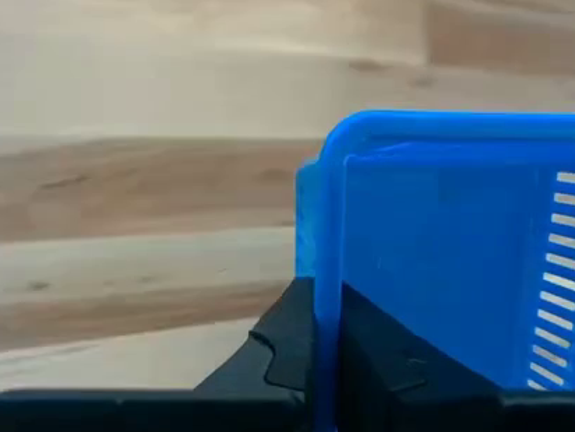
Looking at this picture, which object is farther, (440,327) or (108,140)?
(108,140)

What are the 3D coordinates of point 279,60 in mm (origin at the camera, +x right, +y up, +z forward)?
(-4, 79, 232)

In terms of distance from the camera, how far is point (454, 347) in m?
0.171

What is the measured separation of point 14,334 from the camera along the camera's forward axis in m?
0.186

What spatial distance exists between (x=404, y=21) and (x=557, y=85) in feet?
0.422

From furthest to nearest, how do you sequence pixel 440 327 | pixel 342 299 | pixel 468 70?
1. pixel 468 70
2. pixel 440 327
3. pixel 342 299

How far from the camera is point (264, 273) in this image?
0.746 ft

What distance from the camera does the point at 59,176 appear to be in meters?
0.193

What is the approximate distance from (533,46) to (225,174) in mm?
229

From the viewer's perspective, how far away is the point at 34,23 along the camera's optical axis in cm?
19.0

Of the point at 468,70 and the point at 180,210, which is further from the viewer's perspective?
the point at 468,70

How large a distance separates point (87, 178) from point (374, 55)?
165 millimetres

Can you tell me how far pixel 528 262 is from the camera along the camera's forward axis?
0.173m

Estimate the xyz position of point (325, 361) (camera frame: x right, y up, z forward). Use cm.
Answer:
(0.7, -2.6, 8.2)

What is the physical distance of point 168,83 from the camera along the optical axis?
0.211 m

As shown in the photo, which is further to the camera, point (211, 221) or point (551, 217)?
point (211, 221)

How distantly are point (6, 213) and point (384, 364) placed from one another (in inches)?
7.03

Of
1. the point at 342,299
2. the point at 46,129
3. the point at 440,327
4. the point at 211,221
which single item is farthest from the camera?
the point at 211,221

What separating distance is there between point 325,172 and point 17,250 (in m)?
0.163

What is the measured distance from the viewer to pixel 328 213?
79mm

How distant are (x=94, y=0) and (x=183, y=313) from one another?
0.480 feet

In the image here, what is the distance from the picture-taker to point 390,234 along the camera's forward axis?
0.541ft

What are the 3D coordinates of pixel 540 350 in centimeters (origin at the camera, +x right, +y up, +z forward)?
(9.7, -5.1, 17.2)
